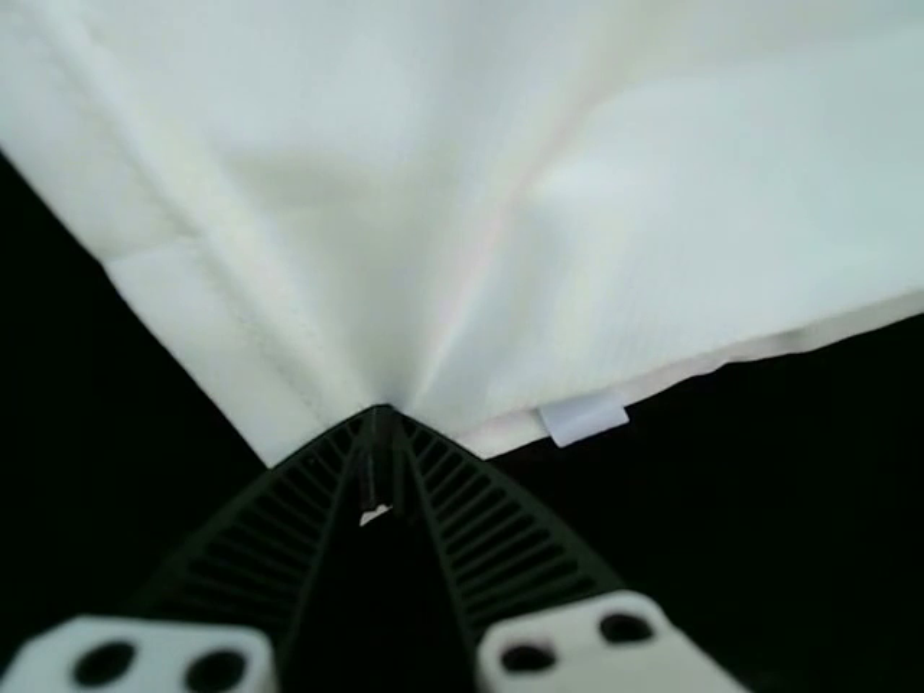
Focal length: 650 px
foreground pick, the white shirt vs the black bench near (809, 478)	white shirt
true length of the small label (inches)	0.8
